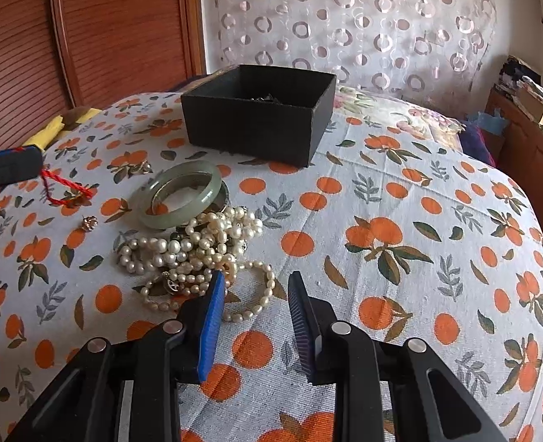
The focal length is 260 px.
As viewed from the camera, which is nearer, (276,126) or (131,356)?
(131,356)

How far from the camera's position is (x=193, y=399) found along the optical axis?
3.87 inches

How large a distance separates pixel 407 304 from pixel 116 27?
3.845ft

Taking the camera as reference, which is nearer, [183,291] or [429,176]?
[183,291]

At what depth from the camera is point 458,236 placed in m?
0.17

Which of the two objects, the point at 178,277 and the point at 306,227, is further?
the point at 306,227

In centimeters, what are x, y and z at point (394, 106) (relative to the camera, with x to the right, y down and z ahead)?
(59.8, -54.2, 103.3)

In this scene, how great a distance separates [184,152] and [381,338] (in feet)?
0.76

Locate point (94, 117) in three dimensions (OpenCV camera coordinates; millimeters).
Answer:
(-306, -181, 338)

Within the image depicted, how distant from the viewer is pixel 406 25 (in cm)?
124.7

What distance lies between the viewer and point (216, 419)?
92mm

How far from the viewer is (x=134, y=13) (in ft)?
2.20

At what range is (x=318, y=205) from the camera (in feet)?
0.62

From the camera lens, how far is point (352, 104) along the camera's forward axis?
3.326ft

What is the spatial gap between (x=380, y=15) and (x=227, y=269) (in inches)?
81.61

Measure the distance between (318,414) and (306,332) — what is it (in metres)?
0.06

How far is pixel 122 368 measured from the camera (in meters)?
0.06

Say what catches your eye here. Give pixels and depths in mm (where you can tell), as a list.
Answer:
- pale green jade bangle (180,194)
- orange-print bedspread (402,194): 201 mm
- red cord (65,189)
- small gold earring (89,222): 170 mm
